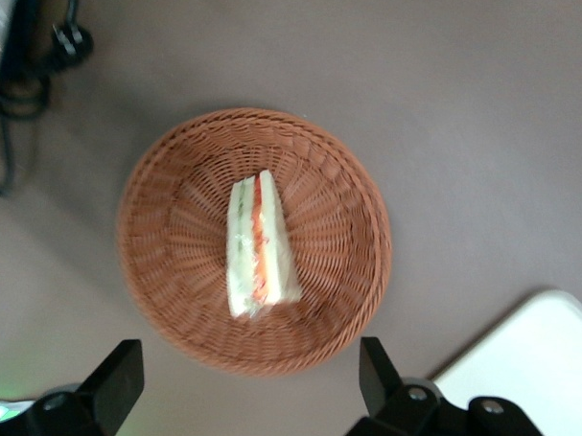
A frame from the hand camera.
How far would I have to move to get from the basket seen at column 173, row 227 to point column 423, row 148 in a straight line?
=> 29.7 cm
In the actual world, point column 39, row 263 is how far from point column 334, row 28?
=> 46.3 cm
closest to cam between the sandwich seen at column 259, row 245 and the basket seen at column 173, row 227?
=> the sandwich
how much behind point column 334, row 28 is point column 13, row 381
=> 14.0 cm
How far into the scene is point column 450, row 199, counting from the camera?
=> 41.0 cm
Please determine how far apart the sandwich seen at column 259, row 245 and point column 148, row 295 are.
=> 16.8 cm
